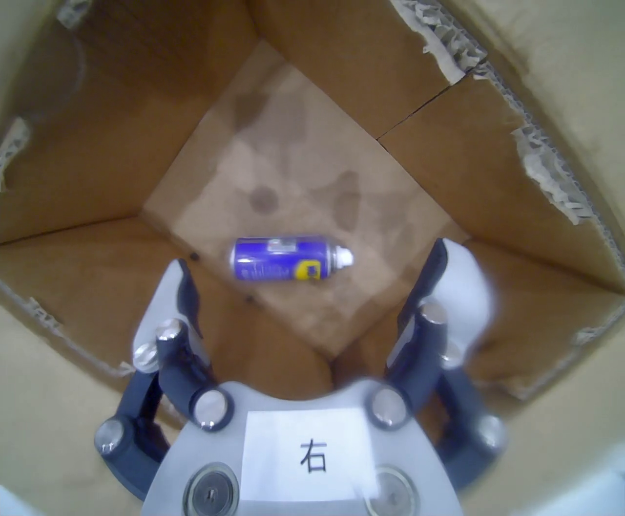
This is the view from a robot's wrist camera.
Would you say the can at (287, 259) lies more than 12 cm from where the camera is?
=> yep
How far is the surface at (114, 362) from the can at (287, 259)? In cm, please. A rough figure will do. Number only.
=> 14
What's the camera depth reading for the surface at (114, 362)? In cm, please. A rough figure will do. Number only.
=> 13
Let me know the depth of the box at (96, 145). In cm, please. A rough figure will do. Number only.
=> 15
